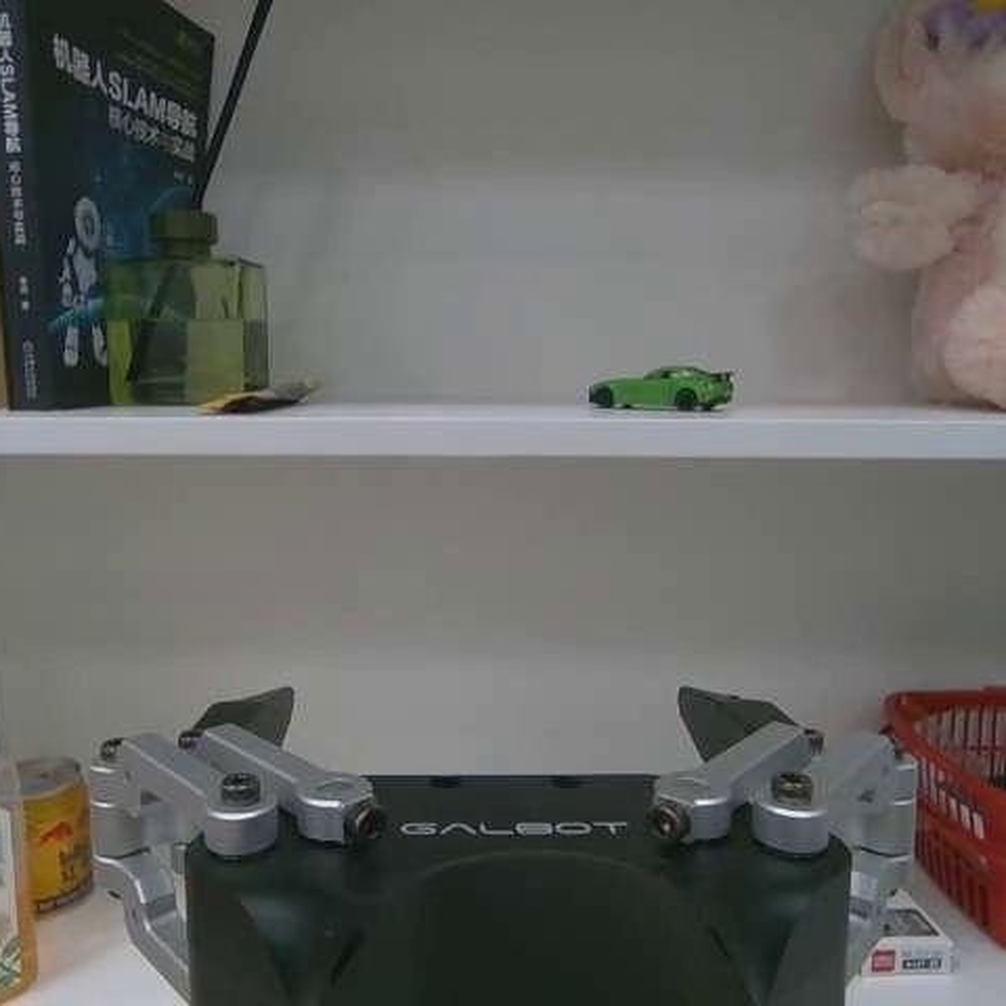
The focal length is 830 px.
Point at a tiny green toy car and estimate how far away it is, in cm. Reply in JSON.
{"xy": [686, 388], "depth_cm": 45.3}
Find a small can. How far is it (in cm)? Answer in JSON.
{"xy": [53, 780], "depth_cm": 57.0}
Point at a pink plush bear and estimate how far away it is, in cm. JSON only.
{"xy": [998, 84], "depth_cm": 50.2}
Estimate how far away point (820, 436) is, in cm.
39.0
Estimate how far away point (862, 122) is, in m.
0.59
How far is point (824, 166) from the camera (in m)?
0.59
